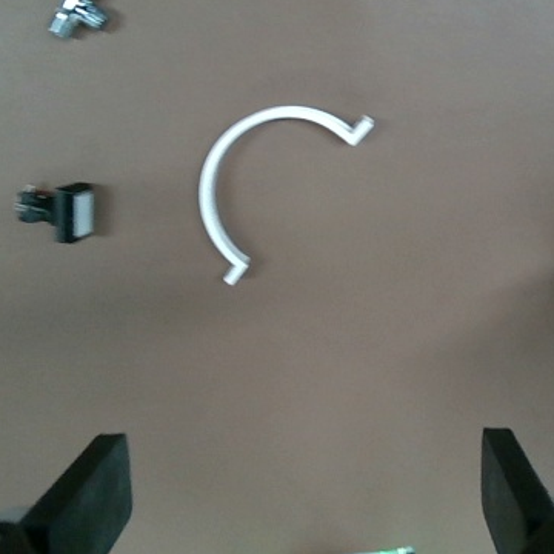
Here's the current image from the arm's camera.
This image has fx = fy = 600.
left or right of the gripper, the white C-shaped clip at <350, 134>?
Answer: right
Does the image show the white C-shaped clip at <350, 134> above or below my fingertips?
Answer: above
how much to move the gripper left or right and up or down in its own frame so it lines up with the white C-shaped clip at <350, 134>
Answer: 13mm to the right and 103mm up
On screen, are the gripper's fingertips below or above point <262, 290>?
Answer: below
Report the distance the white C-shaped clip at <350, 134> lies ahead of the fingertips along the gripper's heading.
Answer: approx. 373mm
